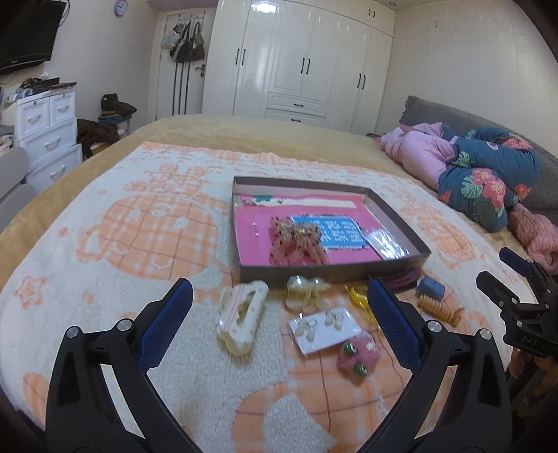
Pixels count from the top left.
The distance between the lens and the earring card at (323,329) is 18.3 centimeters.
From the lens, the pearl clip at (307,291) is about 20.9 centimeters away.
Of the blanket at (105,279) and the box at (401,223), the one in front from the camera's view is the blanket.
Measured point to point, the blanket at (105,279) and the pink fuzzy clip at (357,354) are 27.8 centimeters apart.
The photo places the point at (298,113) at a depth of 248.2 centimeters.
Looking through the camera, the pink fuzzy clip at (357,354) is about 15.0 centimeters away.
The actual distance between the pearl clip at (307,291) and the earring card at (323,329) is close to 4.3 centimeters.
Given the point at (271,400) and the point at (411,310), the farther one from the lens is the point at (271,400).
